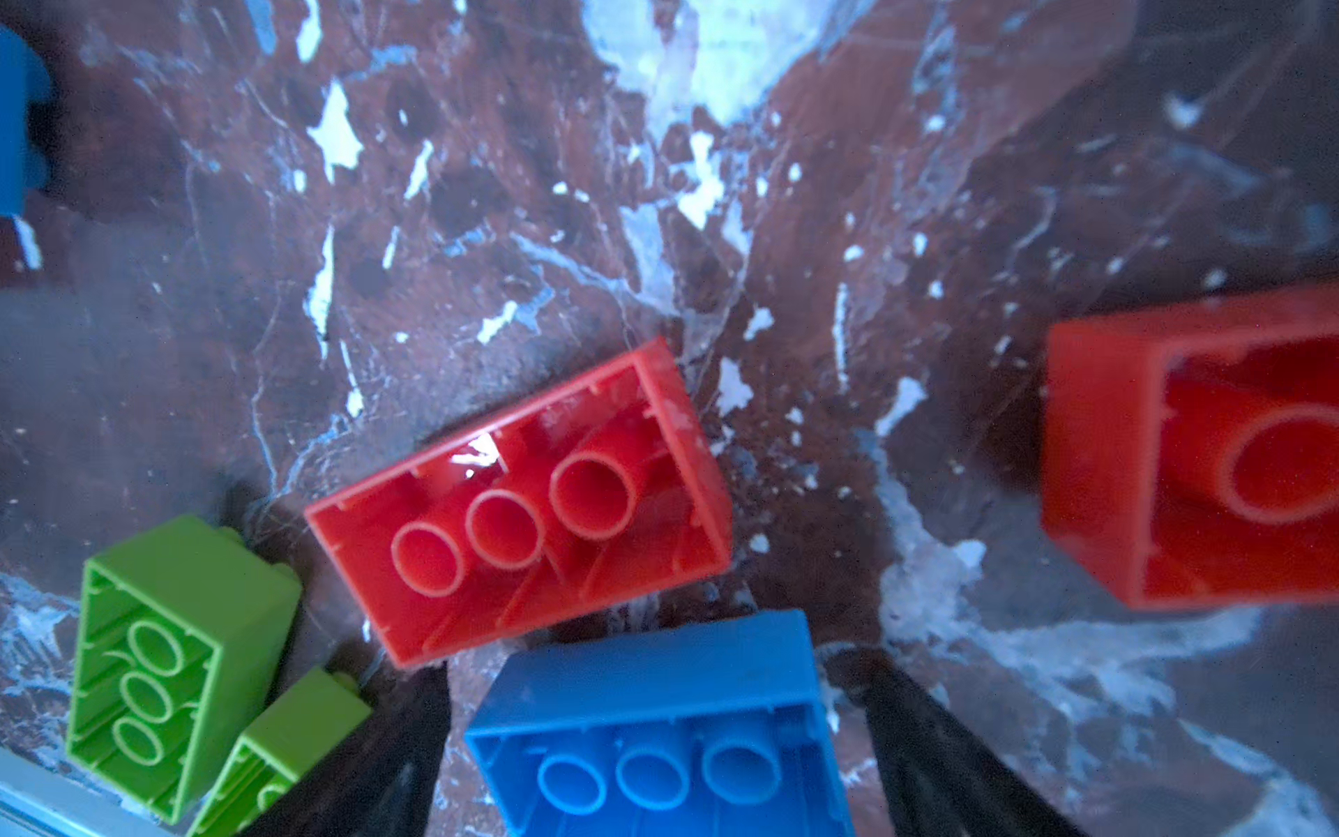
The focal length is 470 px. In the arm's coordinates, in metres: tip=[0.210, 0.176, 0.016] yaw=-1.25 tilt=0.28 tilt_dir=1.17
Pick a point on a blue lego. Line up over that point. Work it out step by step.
Blue lego: at (662, 734)
Where the gripper would land: (646, 691)
Offset right in the image ≈ 0.006 m
Offset up in the image ≈ 0.005 m, after correcting for the viewing angle (in raw pixels, the point is below the landing spot)
Image right, in the arm's axes = (cos(yaw), sin(yaw)) = (cos(-1.25), sin(-1.25)) = (0.315, -0.949)
Image up, in the arm's axes = (-sin(yaw), cos(yaw)) = (0.949, 0.315)
Move = offset right * image right + offset up * image up = 0.006 * (0.315, -0.949) + 0.005 * (0.949, 0.315) = (0.007, -0.004) m
Target = tip + move = (0.210, 0.176) + (0.007, -0.004) = (0.217, 0.172) m
Distance to move = sqrt(0.007^2 + (-0.004)^2) = 0.008 m
Already lined up (within 0.02 m)? 0.008 < 0.02, so yes
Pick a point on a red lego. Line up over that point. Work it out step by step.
Red lego: at (565, 510)
Where the gripper would land: (646, 691)
Offset right in the image ≈ -0.009 m
Offset up in the image ≈ 0.043 m
Image right, in the arm's axes = (cos(yaw), sin(yaw)) = (cos(-1.25), sin(-1.25)) = (0.315, -0.949)
Image up, in the arm's axes = (-sin(yaw), cos(yaw)) = (0.949, 0.315)
Move = offset right * image right + offset up * image up = -0.009 * (0.315, -0.949) + 0.043 * (0.949, 0.315) = (0.038, 0.022) m
Target = tip + move = (0.210, 0.176) + (0.038, 0.022) = (0.248, 0.198) m
Distance to move = sqrt(0.038^2 + 0.022^2) = 0.044 m
Already lined up (within 0.02 m)? 0.044 >= 0.02, so no
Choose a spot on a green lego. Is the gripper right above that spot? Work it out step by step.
Green lego: at (188, 608)
Where the gripper would land: (646, 691)
Offset right in the image ≈ -0.092 m
Offset up in the image ≈ 0.014 m
Image right, in the arm's axes = (cos(yaw), sin(yaw)) = (cos(-1.25), sin(-1.25)) = (0.315, -0.949)
Image up, in the arm's axes = (-sin(yaw), cos(yaw)) = (0.949, 0.315)
Move = offset right * image right + offset up * image up = -0.092 * (0.315, -0.949) + 0.014 * (0.949, 0.315) = (-0.016, 0.092) m
Target = tip + move = (0.210, 0.176) + (-0.016, 0.092) = (0.194, 0.268) m
Distance to move = sqrt((-0.016)^2 + 0.092^2) = 0.093 m
Lined up (within 0.02 m)? 0.093 >= 0.02, so no
